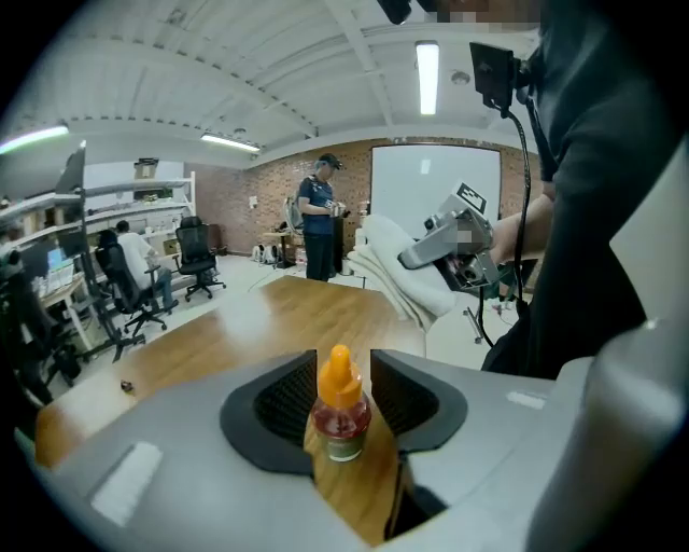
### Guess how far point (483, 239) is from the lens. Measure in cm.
approx. 17 cm

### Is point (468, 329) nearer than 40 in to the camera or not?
no

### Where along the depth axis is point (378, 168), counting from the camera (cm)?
approx. 139 cm

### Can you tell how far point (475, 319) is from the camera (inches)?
approx. 62 in

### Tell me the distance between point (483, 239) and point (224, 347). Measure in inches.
approx. 20 in

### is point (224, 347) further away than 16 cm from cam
yes

